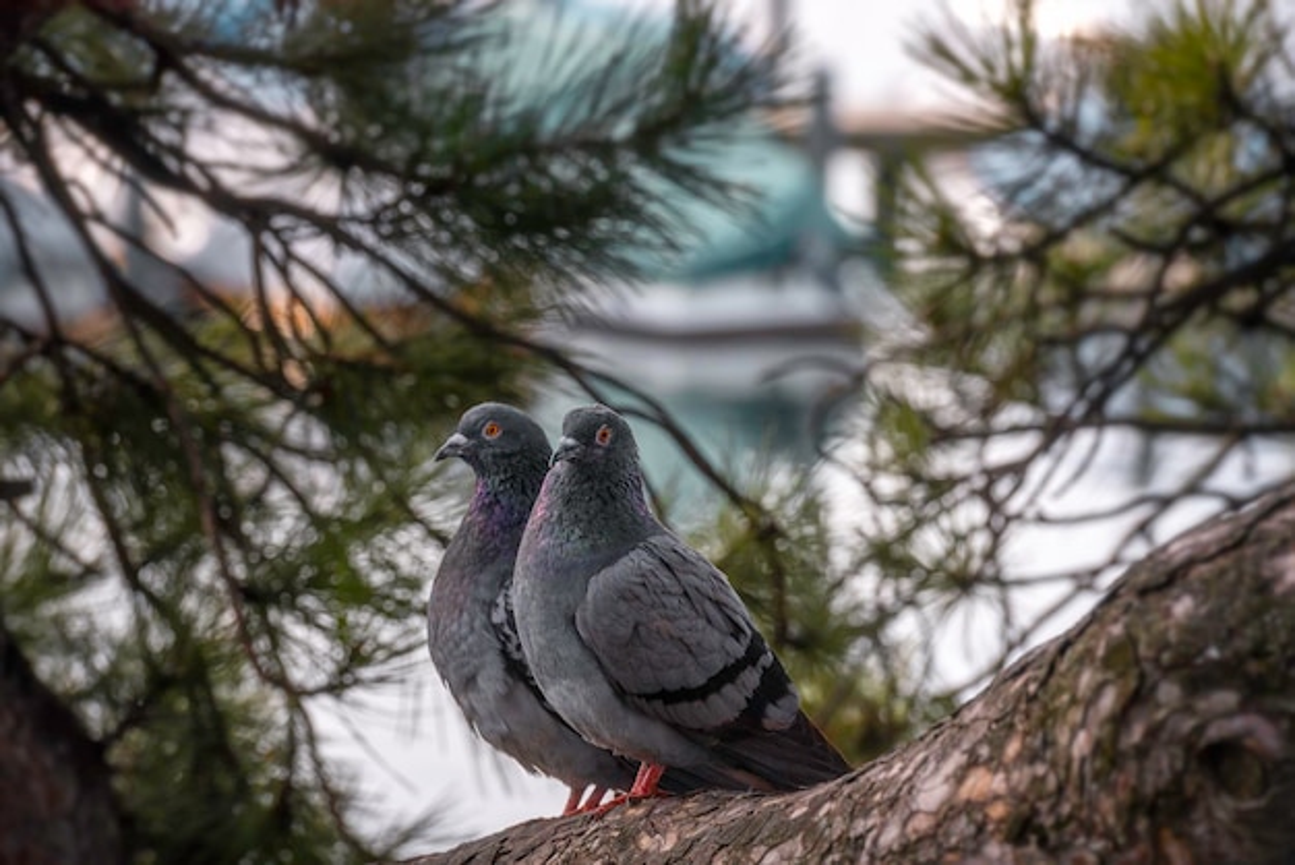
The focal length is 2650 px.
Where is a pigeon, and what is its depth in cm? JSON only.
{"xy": [487, 609], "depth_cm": 151.0}
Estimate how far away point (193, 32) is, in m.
2.011
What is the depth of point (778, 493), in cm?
187.8
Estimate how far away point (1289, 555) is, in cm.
105.5
